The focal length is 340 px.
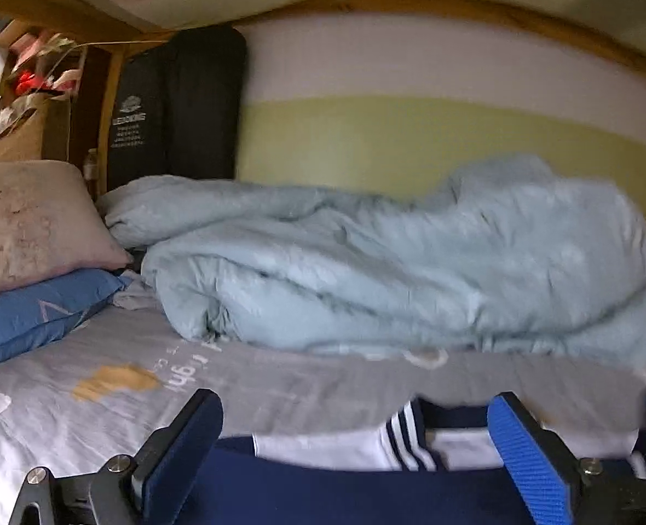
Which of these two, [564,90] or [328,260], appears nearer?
[328,260]

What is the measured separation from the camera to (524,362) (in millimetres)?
462

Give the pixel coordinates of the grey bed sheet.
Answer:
(53, 425)

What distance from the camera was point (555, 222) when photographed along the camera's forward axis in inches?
19.60

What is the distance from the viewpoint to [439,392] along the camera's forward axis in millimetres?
401

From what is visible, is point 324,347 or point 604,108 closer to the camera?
point 324,347

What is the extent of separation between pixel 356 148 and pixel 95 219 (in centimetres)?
71.1

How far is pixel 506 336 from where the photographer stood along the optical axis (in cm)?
50.4

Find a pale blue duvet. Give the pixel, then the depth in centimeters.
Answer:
(409, 260), 58.4 centimeters

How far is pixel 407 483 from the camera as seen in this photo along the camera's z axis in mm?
236

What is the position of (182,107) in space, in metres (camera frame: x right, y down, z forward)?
(-0.435, -0.482, 0.894)

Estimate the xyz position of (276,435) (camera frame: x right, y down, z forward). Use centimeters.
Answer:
(-5.4, 18.7, 33.1)

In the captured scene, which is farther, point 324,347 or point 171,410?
point 324,347

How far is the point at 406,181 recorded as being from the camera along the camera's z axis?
2.857 ft

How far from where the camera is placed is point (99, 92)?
3.123 ft

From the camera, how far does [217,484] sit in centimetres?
23.7

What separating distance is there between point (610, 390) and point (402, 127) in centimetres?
79.4

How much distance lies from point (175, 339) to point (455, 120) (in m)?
0.866

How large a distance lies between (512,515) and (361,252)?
491 mm
